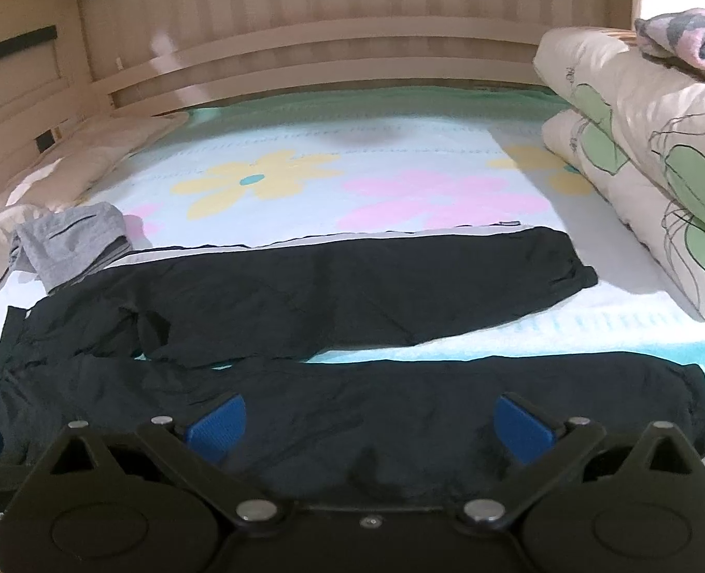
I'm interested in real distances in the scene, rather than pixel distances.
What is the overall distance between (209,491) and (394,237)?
442 millimetres

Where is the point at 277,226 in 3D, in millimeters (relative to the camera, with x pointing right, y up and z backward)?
(-109, 87, -549)

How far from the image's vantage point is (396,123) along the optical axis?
0.863m

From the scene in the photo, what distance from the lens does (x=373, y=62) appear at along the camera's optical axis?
1.055 meters

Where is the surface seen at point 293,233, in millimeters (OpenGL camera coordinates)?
(-82, 74, -528)

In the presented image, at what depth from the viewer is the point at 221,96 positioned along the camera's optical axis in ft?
3.736

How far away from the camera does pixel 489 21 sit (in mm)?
925

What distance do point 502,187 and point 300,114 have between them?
650 millimetres

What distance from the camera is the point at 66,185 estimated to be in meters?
0.778

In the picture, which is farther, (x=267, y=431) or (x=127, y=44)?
(x=127, y=44)

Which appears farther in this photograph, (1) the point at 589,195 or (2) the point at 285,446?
(1) the point at 589,195

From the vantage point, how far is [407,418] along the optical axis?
27.7cm

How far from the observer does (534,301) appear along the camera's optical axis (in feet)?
1.170

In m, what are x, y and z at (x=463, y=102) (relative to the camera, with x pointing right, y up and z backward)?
(0.306, 0.529, -0.978)

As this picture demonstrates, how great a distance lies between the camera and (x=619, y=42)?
1.318 ft

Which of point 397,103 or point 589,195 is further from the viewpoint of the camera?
point 397,103

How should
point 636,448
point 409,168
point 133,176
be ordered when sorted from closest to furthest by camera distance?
point 636,448 < point 409,168 < point 133,176

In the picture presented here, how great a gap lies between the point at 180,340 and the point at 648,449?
391 mm

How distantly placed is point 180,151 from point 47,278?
56.4cm

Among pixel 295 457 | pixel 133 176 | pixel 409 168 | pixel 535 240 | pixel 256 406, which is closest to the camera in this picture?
pixel 295 457

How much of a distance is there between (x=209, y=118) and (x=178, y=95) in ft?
0.617

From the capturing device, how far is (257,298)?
39.5cm

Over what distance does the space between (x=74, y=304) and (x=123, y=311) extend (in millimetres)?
159
